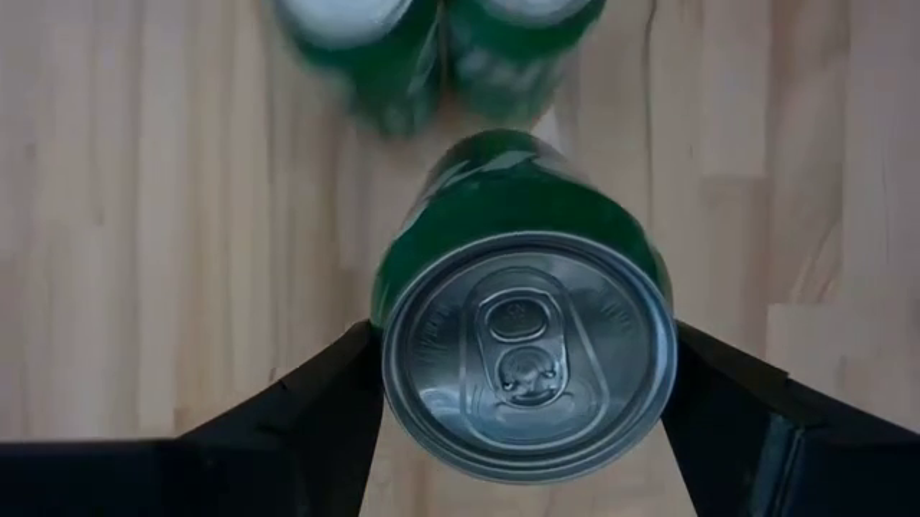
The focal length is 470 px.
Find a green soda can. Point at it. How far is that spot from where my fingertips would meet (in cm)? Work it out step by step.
Where the fingertips would meet: at (506, 344), depth ≈ 11.0 cm
Green soda can: at (522, 318), depth ≈ 8.8 cm
Ahead = object depth − fingertip depth = 8.8 − 11.0 = -2.2 cm
Right of the fingertips ≈ 0.1 cm
Down from the fingertips ≈ -0.9 cm
Straight-line distance = √(ahead² + right² + down²) = √((-2.2)² + 0.1² + (-0.9)²) = 2.4 cm
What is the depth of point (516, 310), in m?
0.087
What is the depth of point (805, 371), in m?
0.291
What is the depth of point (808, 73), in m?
0.288
